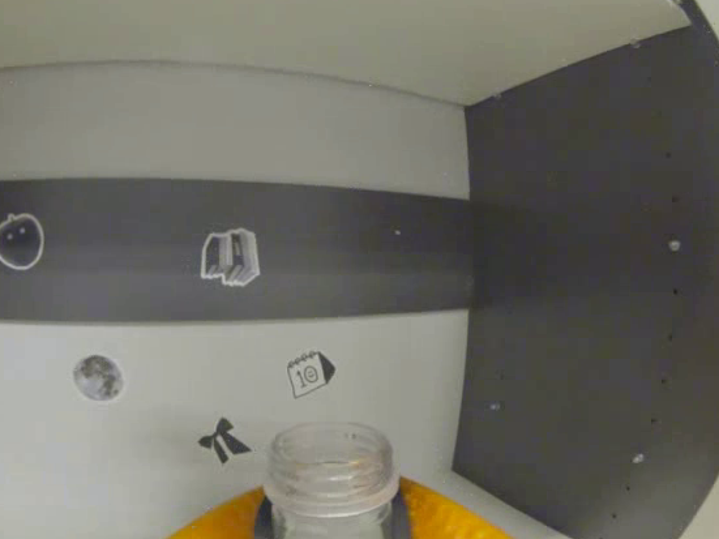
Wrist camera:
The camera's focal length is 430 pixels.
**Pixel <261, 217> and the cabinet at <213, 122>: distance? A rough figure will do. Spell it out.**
Ten centimetres

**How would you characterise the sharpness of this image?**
The image is somewhat soft, with fine details appearing slightly blurred.

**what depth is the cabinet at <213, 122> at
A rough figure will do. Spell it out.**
Thirty centimetres

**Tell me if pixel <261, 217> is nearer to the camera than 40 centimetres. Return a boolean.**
True

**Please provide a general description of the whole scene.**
The photo shows what appears to be the inside of a cabinet or shelving unit, with pale surfaces, a dark horizontal band and a dark side panel dotted with small holes. Several small black, white and grey sticker-like pictures are visible on the back. A clear, open-necked container stands out at the bottom, with orange material on either side of it.

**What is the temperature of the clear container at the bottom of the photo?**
The temperature of the container cannot be determined from the photo.

